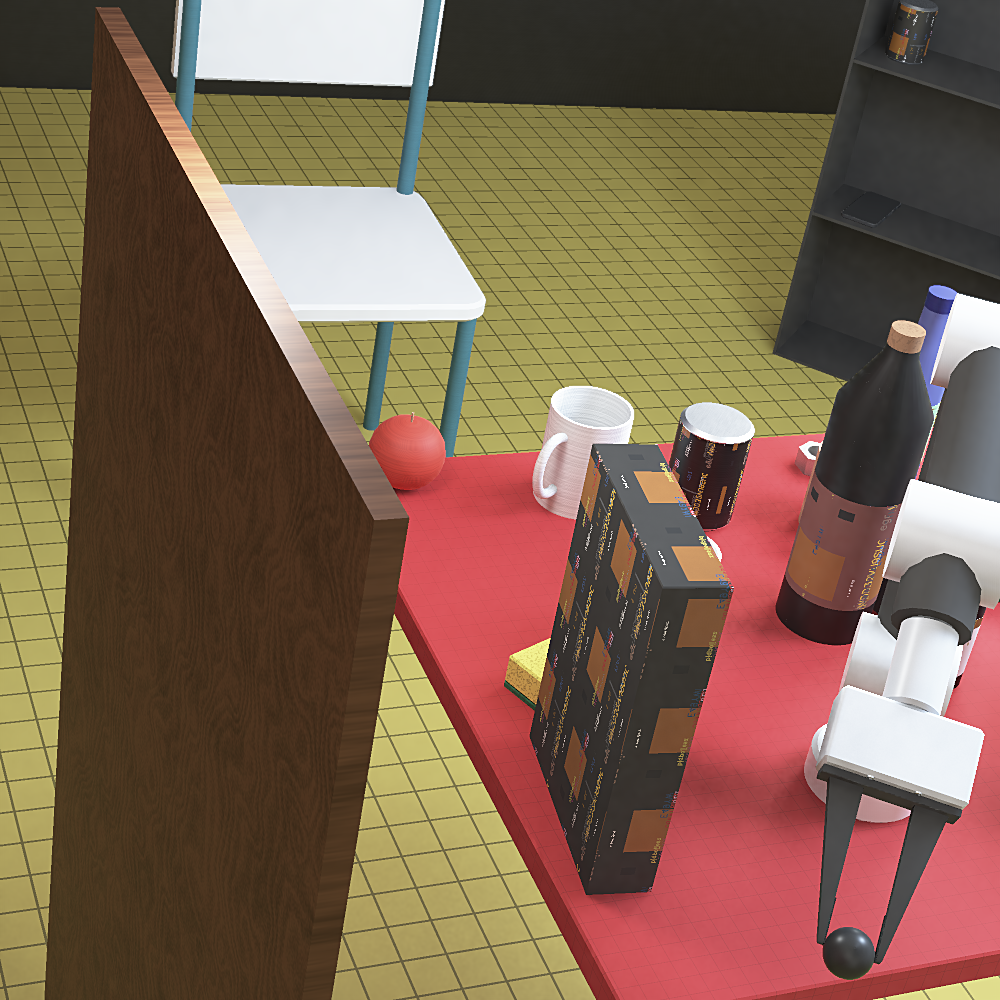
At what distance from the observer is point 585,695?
4.964 ft

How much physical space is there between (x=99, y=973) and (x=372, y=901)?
2.203 feet

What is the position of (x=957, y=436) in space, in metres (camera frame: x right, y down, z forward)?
(0.343, -0.048, 1.485)

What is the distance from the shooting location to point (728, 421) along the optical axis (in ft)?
6.36

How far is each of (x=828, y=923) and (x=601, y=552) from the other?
0.32 m

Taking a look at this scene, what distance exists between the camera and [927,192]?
3.94 m

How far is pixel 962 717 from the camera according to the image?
1778 mm

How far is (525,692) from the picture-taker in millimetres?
1688

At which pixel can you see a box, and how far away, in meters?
[627, 665], 1.421 meters

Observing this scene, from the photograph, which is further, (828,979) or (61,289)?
(61,289)

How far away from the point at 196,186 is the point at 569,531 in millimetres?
671

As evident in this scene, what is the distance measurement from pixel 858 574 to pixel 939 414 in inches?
10.08

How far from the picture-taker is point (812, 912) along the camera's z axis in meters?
1.53

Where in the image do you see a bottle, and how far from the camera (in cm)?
(857, 492), 175.3 cm

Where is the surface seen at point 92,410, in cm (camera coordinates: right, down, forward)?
(-36.2, -8.0, 176.1)

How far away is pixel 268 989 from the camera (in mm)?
1330

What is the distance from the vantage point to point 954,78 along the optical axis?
3.70 meters

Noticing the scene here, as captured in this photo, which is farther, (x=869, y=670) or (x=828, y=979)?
(x=869, y=670)

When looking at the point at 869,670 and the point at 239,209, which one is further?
the point at 239,209
